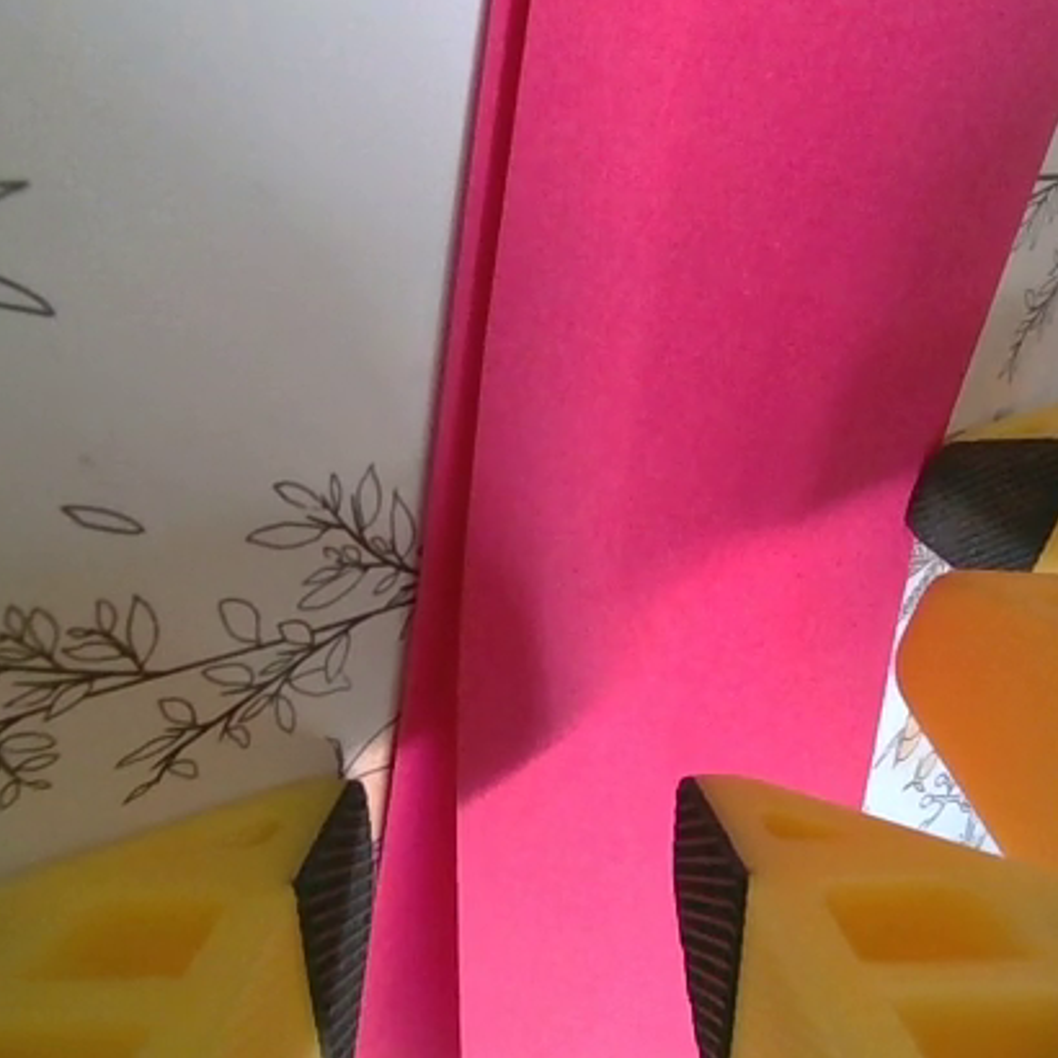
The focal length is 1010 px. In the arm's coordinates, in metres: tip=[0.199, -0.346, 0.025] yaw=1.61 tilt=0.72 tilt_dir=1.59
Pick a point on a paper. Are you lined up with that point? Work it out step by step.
Paper: at (68, 127)
Going straight down, the gripper lands at: (465, 768)
Offset right in the image ≈ -0.025 m
Offset up in the image ≈ 0.064 m
Image right, in the arm's axes = (cos(yaw), sin(yaw)) = (cos(1.61), sin(1.61)) = (-0.039, 0.999)
Image up, in the arm's axes = (-sin(yaw), cos(yaw)) = (-0.999, -0.039)
Move = offset right × image right + offset up × image up = -0.025 × (-0.039, 0.999) + 0.064 × (-0.999, -0.039) = (-0.063, -0.027) m
New position = tip + move = (0.199, -0.346) + (-0.063, -0.027) = (0.136, -0.373) m
Distance to move = √((-0.063)² + (-0.027)²) = 0.069 m
Lined up (within 0.02 m)? 0.069 ≥ 0.02, so no
